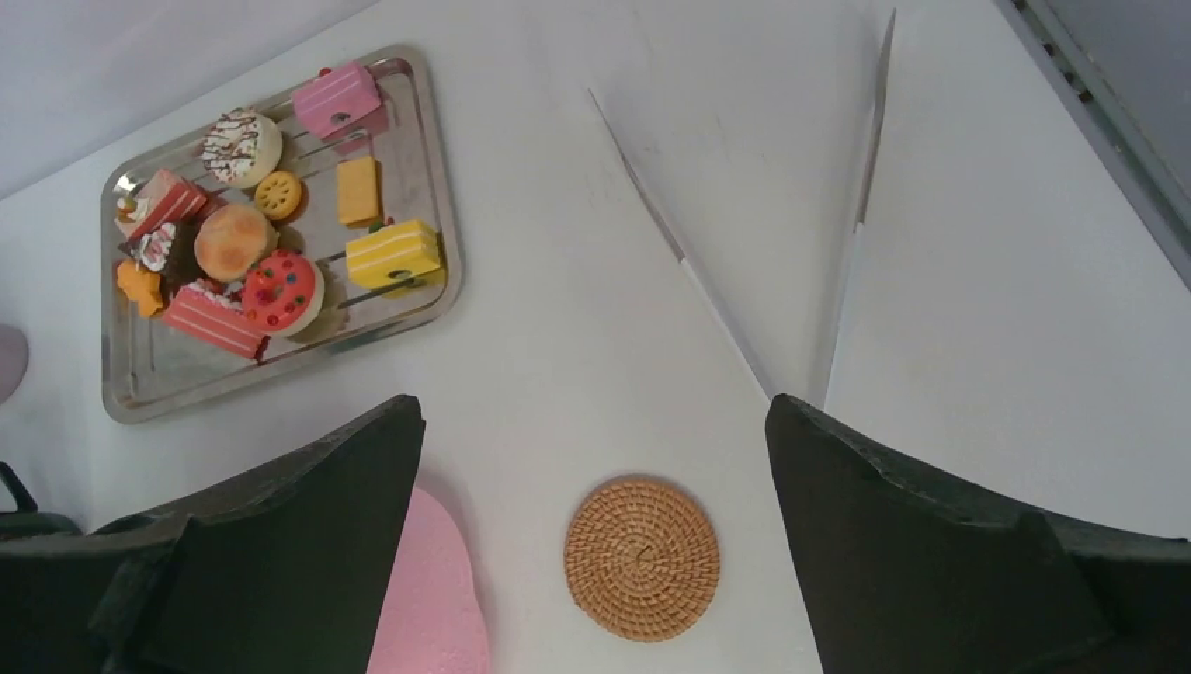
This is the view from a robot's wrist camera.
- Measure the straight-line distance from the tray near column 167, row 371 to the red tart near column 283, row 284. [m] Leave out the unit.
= 0.153
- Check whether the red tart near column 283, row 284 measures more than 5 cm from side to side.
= yes
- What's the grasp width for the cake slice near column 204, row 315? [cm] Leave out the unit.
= 3.7
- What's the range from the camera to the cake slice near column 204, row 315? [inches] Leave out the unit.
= 18.9
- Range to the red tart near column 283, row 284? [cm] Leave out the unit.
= 47.2
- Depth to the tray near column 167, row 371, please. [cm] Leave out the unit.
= 52.0
